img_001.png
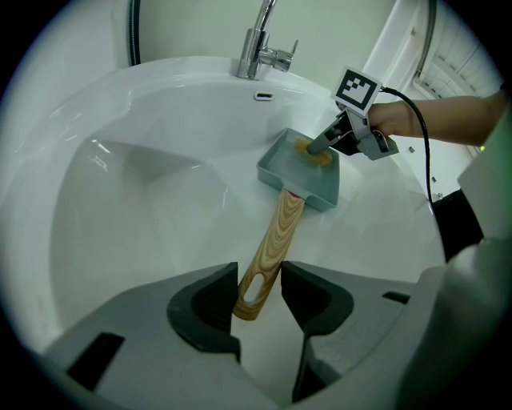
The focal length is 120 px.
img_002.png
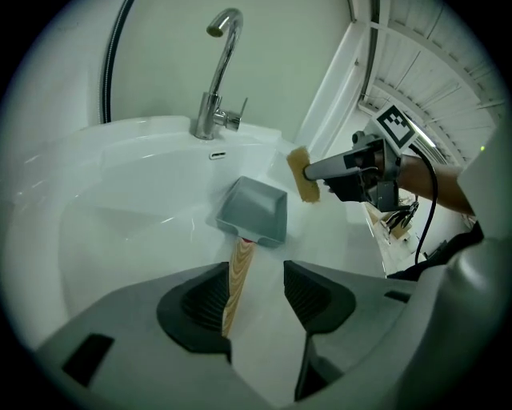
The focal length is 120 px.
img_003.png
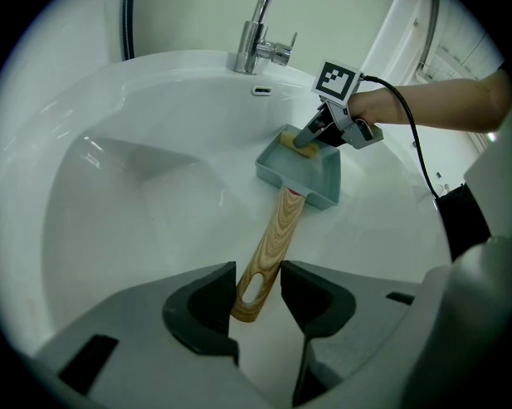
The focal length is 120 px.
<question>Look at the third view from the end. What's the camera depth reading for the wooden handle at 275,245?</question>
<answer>11.2 centimeters</answer>
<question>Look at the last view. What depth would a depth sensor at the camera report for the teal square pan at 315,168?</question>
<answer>27.5 centimeters</answer>
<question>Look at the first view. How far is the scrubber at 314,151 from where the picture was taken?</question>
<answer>24.3 centimeters</answer>
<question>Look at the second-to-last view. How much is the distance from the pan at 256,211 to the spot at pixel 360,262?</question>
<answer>28.0 centimeters</answer>
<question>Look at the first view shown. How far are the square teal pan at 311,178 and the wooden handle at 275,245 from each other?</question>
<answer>21.0 centimeters</answer>
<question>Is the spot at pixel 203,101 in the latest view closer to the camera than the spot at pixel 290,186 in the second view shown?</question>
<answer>yes</answer>
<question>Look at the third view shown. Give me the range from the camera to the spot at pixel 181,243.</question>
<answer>14.8 centimeters</answer>
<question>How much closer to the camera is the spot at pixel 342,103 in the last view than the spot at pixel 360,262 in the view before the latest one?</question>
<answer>4.4 centimeters</answer>
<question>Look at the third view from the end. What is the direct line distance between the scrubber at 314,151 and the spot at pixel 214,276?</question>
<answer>28.5 centimeters</answer>
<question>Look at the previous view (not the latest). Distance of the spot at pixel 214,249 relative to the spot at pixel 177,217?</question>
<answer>11.0 centimeters</answer>
